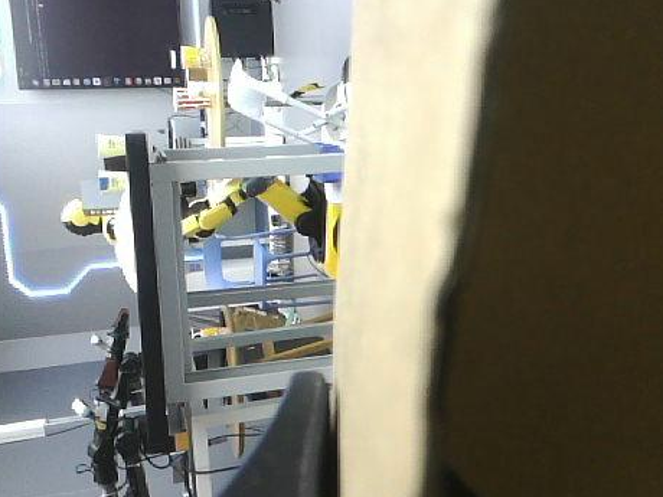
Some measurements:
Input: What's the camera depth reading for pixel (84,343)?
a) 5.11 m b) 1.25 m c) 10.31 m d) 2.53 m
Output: a
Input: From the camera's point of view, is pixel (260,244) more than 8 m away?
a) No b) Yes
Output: a
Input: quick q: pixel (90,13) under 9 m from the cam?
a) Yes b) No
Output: a
